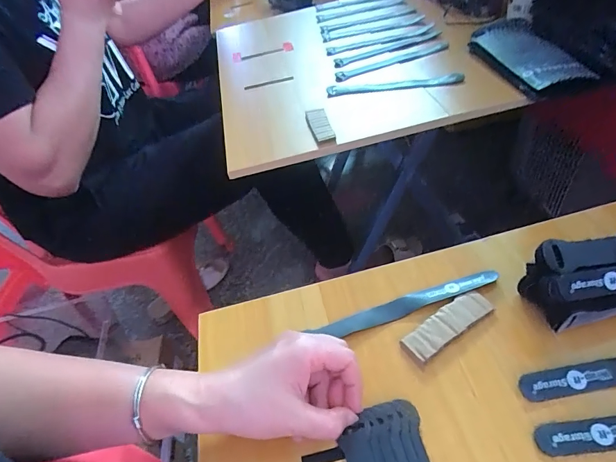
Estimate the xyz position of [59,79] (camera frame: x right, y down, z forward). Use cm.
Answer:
(-37.2, -22.7, 59.2)

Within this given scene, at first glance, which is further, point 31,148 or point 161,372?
point 31,148

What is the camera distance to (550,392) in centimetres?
29.6

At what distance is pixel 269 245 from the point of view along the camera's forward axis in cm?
122.3

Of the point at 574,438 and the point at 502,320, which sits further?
the point at 502,320

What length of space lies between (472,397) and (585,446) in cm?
7.4

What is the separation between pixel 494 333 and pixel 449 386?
68mm

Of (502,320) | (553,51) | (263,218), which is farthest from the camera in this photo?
(263,218)

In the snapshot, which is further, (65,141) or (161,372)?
(65,141)

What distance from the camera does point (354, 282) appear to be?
40.5 centimetres

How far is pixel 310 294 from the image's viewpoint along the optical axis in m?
0.41

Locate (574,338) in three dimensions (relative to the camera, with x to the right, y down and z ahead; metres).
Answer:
(0.217, 0.088, 0.323)

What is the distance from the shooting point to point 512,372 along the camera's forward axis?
30.8cm

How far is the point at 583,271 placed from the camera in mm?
311

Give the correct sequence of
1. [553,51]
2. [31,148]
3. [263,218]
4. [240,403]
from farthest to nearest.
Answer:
[263,218], [553,51], [31,148], [240,403]

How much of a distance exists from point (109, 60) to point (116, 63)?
15mm

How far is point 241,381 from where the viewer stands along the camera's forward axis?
0.27 meters

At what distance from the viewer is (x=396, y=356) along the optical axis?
1.104 ft

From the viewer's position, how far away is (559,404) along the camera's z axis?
0.29 metres

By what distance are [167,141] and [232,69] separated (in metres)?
0.26

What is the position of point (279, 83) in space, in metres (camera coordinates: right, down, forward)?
(-0.051, -0.262, 0.704)

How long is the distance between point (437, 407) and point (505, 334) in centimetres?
9.4

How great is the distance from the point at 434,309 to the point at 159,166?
0.56 meters
